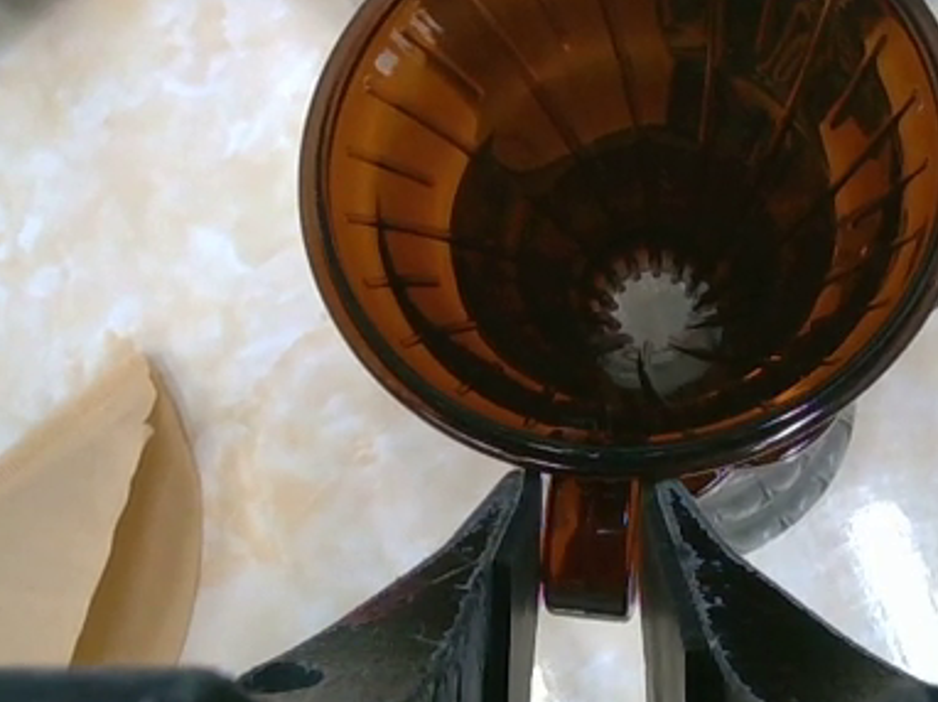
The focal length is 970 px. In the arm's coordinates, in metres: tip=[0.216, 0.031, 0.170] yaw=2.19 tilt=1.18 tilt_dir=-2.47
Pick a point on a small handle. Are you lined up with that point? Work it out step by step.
Small handle: pixel (590, 521)
Spot straight below the gripper: (589, 489)
Error right in the picture: about 0.000 m
Error up in the picture: about -0.006 m
Picture right, in the arm's axes = (cos(yaw), sin(yaw)) = (cos(2.19), sin(2.19)) = (-0.580, 0.814)
Picture up, in the arm's axes = (-sin(yaw), cos(yaw)) = (-0.814, -0.580)
Move = error right * picture right + error up * picture up = 0.000 * (-0.580, 0.814) + (-0.006) * (-0.814, -0.580) = (0.005, 0.003) m
Target = tip + move = (0.216, 0.031) + (0.005, 0.003) = (0.221, 0.034) m
Length of the move = sqrt(0.005^2 + 0.003^2) = 0.006 m
Lined up (within 0.02 m)? 0.006 < 0.02, so yes
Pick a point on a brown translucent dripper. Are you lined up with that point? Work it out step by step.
Brown translucent dripper: pixel (639, 148)
Spot straight below the gripper: (589, 489)
Error right in the picture: about 0.006 m
Error up in the picture: about 0.076 m
Picture right, in the arm's axes = (cos(yaw), sin(yaw)) = (cos(2.19), sin(2.19)) = (-0.580, 0.814)
Picture up, in the arm's axes = (-sin(yaw), cos(yaw)) = (-0.814, -0.580)
Move = error right * picture right + error up * picture up = 0.006 * (-0.580, 0.814) + 0.076 * (-0.814, -0.580) = (-0.065, -0.039) m
Target = tip + move = (0.216, 0.031) + (-0.065, -0.039) = (0.151, -0.008) m
Length of the move = sqrt((-0.065)^2 + (-0.039)^2) = 0.076 m
Lined up (within 0.02 m)? 0.076 >= 0.02, so no
